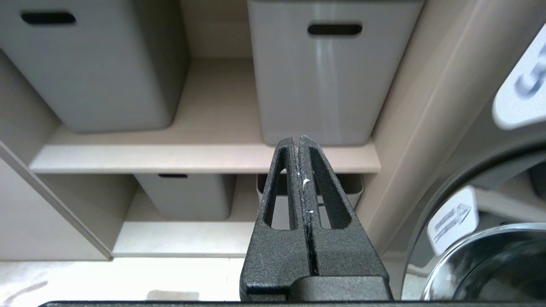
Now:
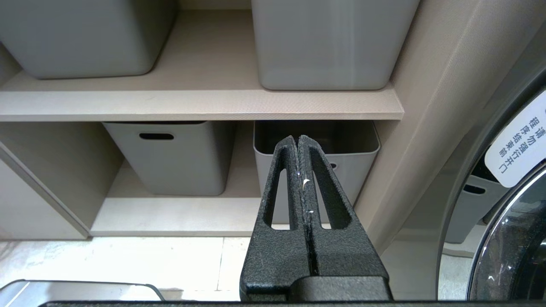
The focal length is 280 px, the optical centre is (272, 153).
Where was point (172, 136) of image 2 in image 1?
[186, 175]
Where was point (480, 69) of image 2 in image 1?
[432, 149]
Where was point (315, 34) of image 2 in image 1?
[307, 109]
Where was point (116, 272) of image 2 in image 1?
[135, 289]
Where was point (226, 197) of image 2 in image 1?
[231, 222]
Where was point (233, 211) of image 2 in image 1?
[237, 234]
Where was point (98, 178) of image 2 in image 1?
[118, 205]
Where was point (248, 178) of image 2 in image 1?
[250, 205]
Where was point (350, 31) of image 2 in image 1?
[335, 107]
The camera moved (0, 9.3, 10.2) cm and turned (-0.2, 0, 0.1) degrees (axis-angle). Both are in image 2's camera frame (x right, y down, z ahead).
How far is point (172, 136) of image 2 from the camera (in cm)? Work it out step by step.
In image 1: (186, 175)
Lens distortion: small
Without the rotation = (186, 175) rotated by (0.2, 0, -0.1) degrees = (186, 174)
Parallax in y = 174 - 136 = 38 px
Pixels from centre = 174 - 153 = 21 px
Depth = (focal length * move down - pixels from centre * move ahead) / parallax = (280 * 9.3 - 21 * 10.2) / 38 = (2604 - 214.2) / 38 = 2389.8 / 38 = 62.9 cm
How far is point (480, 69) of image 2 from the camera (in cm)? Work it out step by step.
In image 1: (432, 149)
Lens distortion: small
Without the rotation = (432, 149) rotated by (0.2, 0, -0.1) degrees = (432, 148)
Parallax in y = 148 - 69 = 79 px
Pixels from centre = 148 - 153 = -5 px
Depth = (focal length * move down - pixels from centre * move ahead) / parallax = (280 * 9.3 - (-5) * 10.2) / 79 = (2604 - (-51)) / 79 = 2655 / 79 = 33.6 cm
